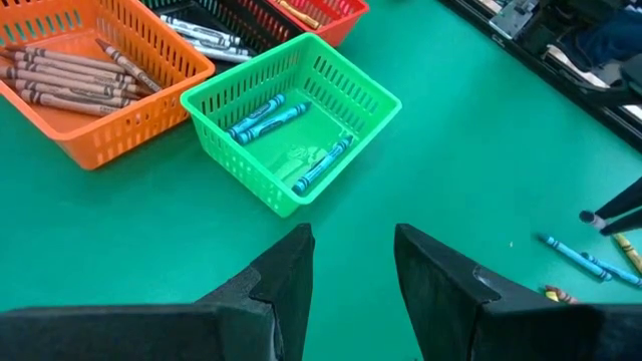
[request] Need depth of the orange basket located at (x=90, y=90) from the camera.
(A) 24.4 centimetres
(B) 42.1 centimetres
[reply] A
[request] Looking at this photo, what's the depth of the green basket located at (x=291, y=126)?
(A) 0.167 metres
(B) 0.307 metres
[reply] B
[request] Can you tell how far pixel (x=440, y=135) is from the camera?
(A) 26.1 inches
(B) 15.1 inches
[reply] B
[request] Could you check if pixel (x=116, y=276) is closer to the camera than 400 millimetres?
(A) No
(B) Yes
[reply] B
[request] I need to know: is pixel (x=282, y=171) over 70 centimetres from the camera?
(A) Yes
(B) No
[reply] B
